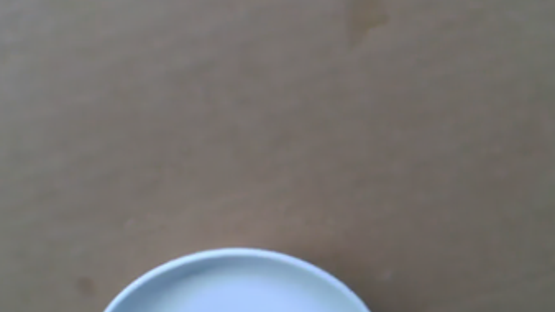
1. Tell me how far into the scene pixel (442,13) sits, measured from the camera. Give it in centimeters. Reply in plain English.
In camera coordinates, pixel (442,13) has a depth of 20.1 centimeters.
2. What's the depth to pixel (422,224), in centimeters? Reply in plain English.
From where the picture was taken, pixel (422,224) is about 23.3 centimeters away.
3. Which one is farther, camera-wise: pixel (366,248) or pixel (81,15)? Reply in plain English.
From the camera's viewpoint, the farther of pixel (366,248) and pixel (81,15) is pixel (366,248).
